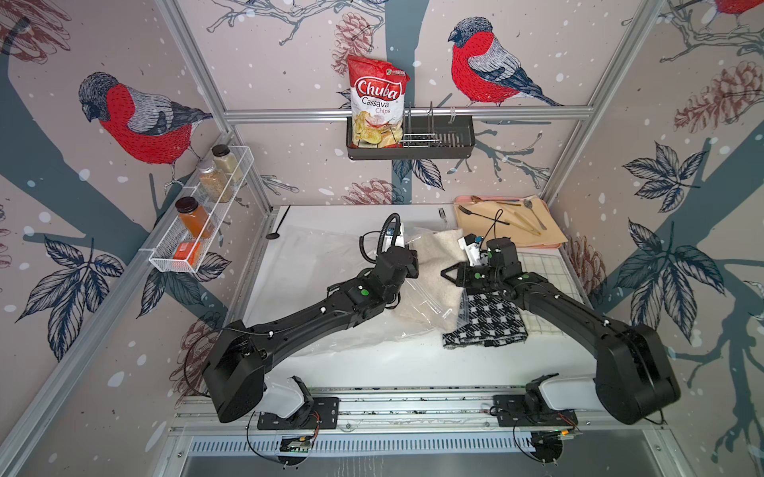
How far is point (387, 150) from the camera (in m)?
0.923
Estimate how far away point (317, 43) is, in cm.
82.4
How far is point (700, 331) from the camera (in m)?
0.648
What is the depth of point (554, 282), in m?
0.943
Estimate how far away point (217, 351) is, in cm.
44.0
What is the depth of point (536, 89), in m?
0.929
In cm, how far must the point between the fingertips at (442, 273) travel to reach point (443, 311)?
12.9
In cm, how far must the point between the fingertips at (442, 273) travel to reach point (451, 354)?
24.0
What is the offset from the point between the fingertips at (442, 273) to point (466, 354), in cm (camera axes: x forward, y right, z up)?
-0.7, 7.0, -23.7
